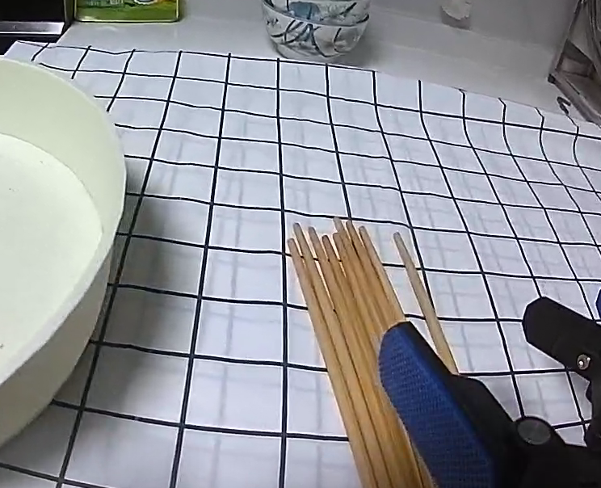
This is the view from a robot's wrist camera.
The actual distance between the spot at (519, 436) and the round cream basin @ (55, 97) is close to 11.3 inches.
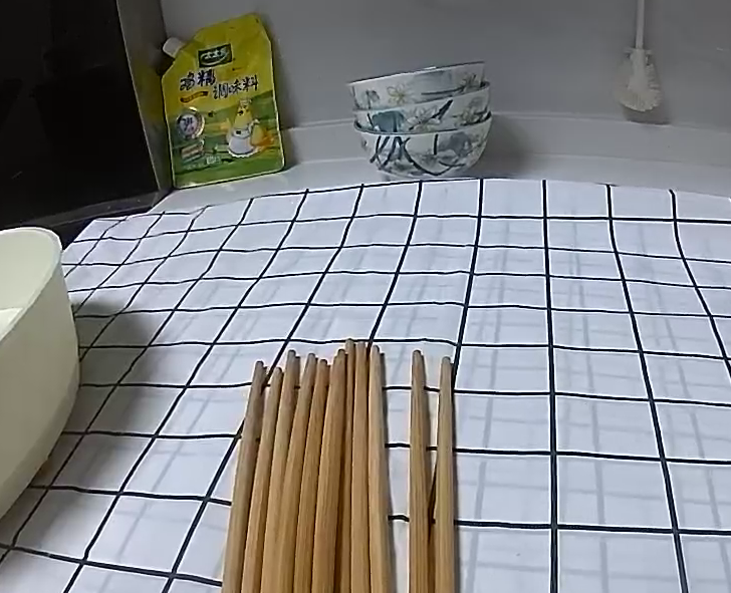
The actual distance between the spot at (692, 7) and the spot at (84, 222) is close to 26.0 inches.
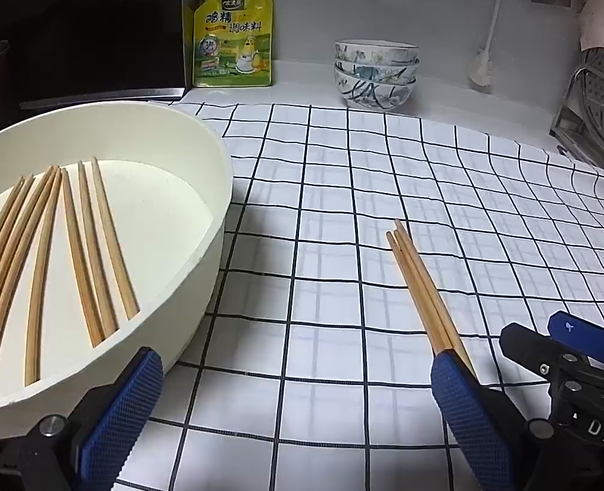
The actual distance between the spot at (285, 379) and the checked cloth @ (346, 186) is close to 8.0 inches.
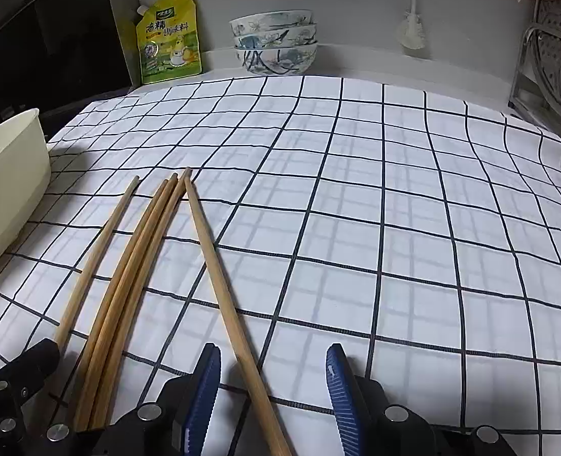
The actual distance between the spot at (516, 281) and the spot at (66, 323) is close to 10.6 inches.
